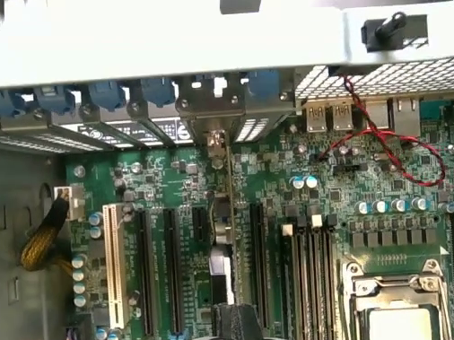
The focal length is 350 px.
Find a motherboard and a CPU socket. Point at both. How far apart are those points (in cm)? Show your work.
Motherboard: pixel (359, 259), depth ≈ 25.3 cm
CPU socket: pixel (397, 322), depth ≈ 24.6 cm
Difference in the image plane ≈ 4.9 cm
Depth difference = 25.3 - 24.6 = 0.7 cm
Straight-line distance = √(difference in the image plane² + depth difference²) = √(4.9² + 0.7²) = 4.9 cm
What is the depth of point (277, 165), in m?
0.255
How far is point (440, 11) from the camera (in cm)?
10.3
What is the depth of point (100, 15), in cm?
27.4
